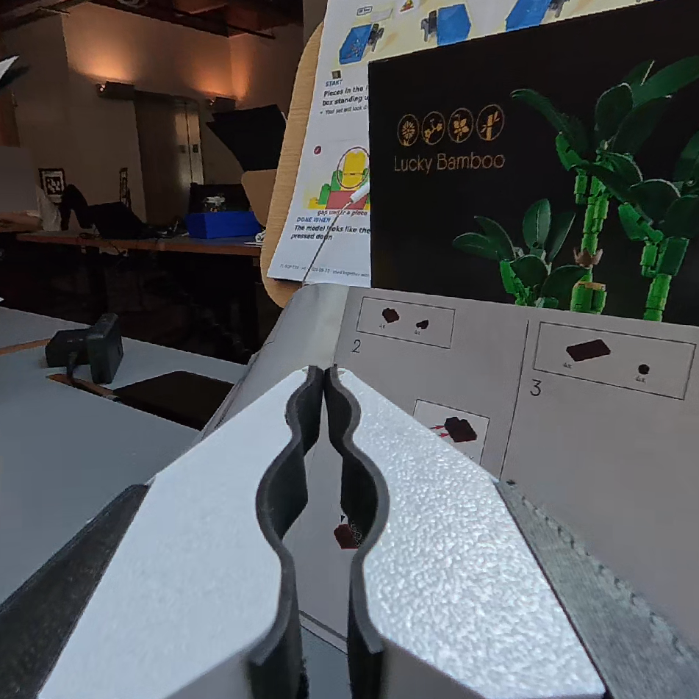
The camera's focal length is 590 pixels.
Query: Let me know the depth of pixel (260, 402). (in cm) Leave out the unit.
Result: 11.6
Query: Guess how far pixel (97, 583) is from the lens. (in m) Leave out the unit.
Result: 0.074
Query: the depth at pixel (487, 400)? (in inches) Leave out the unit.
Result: 9.7
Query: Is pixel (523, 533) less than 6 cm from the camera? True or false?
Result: false
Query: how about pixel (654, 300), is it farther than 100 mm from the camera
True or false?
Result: true
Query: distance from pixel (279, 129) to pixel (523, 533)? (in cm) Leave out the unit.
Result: 215.6
